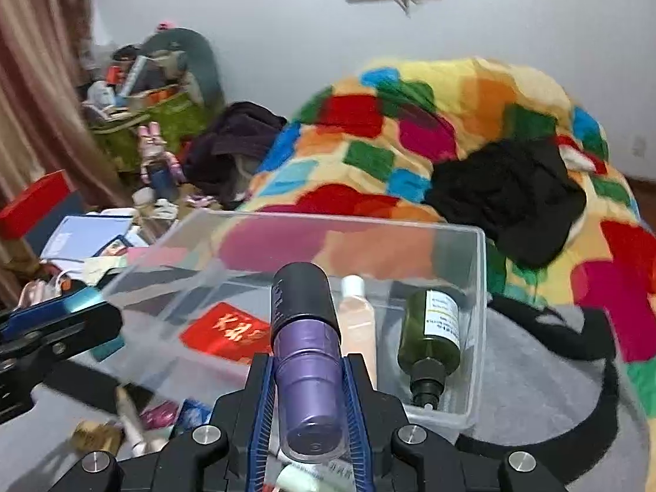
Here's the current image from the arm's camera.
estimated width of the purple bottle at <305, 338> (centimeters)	2
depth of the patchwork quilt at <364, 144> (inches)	28
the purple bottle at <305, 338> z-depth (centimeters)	12
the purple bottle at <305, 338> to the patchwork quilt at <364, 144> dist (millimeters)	684
